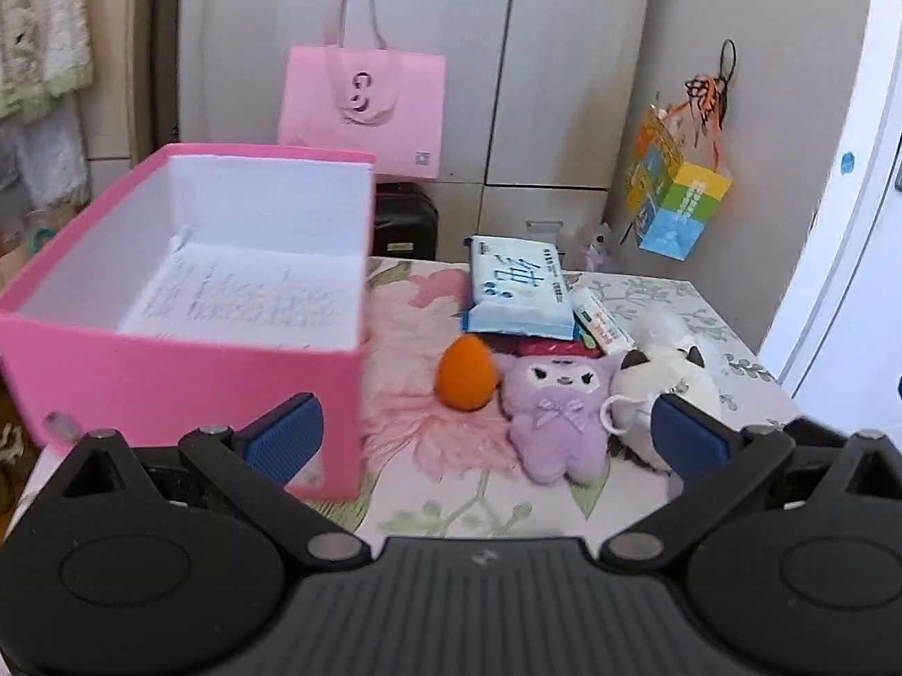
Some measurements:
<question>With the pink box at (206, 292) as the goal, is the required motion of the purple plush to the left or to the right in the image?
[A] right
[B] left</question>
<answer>B</answer>
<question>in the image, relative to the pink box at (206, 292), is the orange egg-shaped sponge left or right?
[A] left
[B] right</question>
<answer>B</answer>
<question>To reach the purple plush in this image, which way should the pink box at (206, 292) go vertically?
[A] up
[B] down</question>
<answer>B</answer>
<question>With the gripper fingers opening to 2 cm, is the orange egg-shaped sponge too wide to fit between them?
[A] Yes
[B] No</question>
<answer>A</answer>
